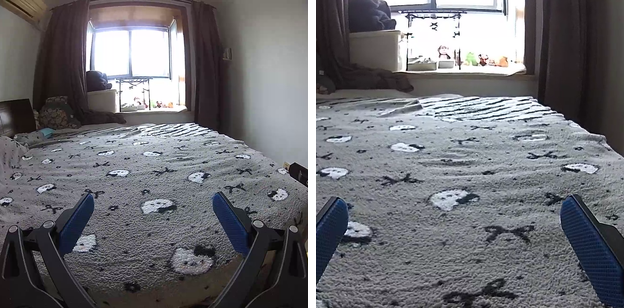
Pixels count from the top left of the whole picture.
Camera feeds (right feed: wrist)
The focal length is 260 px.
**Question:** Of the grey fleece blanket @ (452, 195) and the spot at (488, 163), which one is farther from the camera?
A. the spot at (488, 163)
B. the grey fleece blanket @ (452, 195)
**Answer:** A

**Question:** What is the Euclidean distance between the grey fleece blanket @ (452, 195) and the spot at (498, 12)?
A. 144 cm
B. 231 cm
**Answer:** B

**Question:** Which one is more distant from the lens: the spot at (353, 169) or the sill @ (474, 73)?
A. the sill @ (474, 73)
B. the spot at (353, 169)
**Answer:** A

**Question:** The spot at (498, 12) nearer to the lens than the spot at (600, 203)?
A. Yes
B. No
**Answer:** B

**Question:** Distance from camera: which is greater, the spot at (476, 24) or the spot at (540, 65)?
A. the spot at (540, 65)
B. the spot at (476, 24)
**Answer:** B

